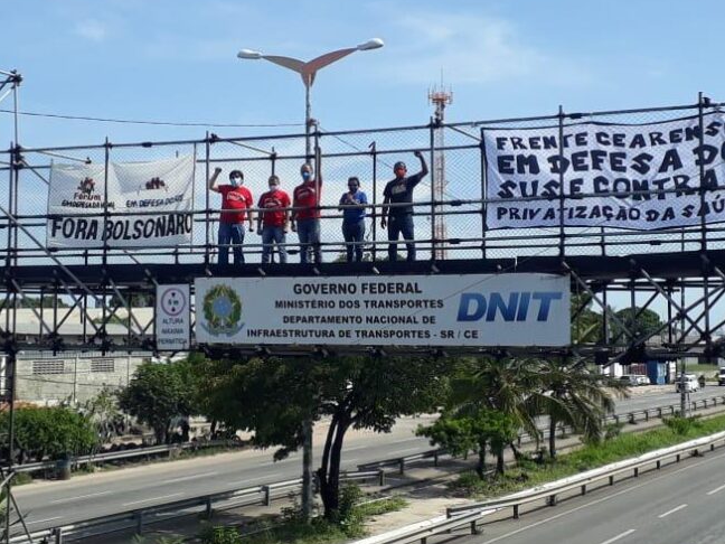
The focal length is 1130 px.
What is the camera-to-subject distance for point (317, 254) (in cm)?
1846

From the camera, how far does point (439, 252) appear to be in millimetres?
17331

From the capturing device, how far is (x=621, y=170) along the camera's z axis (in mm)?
15852

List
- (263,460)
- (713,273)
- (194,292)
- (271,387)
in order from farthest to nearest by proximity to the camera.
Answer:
1. (263,460)
2. (271,387)
3. (194,292)
4. (713,273)

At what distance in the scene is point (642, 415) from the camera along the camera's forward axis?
68.8 meters

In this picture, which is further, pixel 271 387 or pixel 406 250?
pixel 271 387

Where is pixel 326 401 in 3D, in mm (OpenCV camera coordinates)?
(-970, 3452, 30345)

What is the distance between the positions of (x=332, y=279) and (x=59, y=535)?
39.3 ft

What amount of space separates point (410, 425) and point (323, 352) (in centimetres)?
5399

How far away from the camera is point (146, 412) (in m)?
53.7

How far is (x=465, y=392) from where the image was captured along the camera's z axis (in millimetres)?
40092

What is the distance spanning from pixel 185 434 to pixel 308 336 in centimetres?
4038

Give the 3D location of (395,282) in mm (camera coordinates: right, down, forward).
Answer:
(492, 157, 16807)

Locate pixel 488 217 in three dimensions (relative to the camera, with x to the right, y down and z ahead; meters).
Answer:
(1.84, -0.79, 16.46)

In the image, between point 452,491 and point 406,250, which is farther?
point 452,491

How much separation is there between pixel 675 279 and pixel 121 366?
4805cm

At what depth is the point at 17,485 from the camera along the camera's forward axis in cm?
4009

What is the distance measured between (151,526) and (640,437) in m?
28.4

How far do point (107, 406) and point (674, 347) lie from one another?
134ft

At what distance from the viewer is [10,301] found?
22044mm

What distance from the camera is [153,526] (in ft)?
97.9

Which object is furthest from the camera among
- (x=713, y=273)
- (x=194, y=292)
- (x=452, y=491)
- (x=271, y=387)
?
(x=452, y=491)

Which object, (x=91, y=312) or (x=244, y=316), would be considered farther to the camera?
(x=91, y=312)
